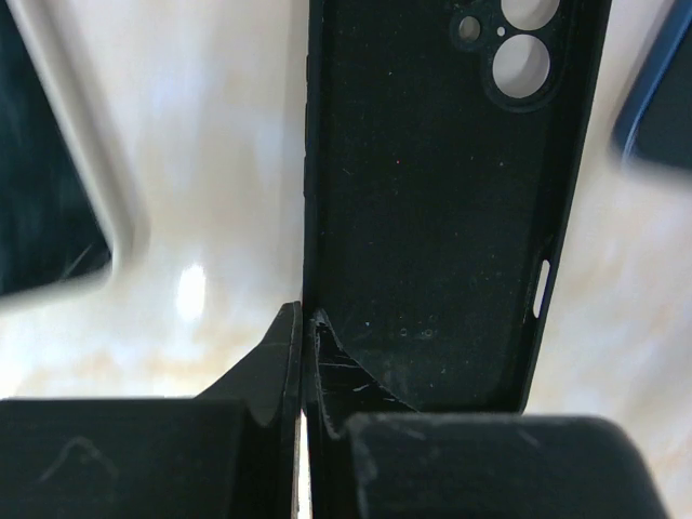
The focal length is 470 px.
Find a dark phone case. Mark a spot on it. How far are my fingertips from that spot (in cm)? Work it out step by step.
Where the fingertips would meet: at (301, 320), depth ≈ 14.9 cm
Dark phone case: at (444, 159), depth ≈ 14.1 cm
Ahead = object depth − fingertip depth = 14.1 − 14.9 = -0.8 cm
Right of the fingertips ≈ 4.3 cm
Down from the fingertips ≈ -4.9 cm
Total distance = √(ahead² + right² + down²) = √((-0.8)² + 4.3² + (-4.9)²) = 6.6 cm
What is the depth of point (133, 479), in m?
0.030
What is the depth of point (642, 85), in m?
0.140
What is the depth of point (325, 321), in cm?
12.8
